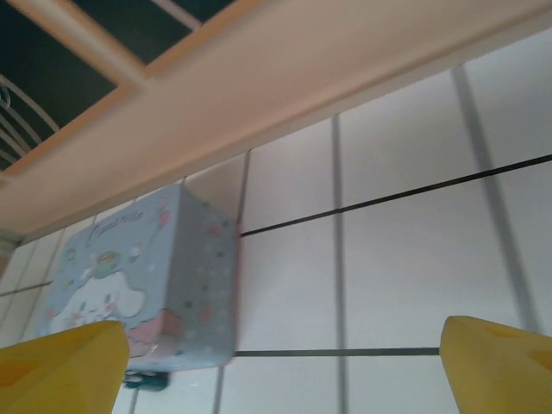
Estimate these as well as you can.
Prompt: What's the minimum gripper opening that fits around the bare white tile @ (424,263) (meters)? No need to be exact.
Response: My estimate is 0.09 m.

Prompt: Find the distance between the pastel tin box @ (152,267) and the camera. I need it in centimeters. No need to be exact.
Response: 24 cm from the camera.

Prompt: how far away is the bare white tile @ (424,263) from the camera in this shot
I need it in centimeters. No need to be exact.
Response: Depth: 20 cm.

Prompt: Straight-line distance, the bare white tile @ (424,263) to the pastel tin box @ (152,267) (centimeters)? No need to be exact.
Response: I'd say 18 cm.

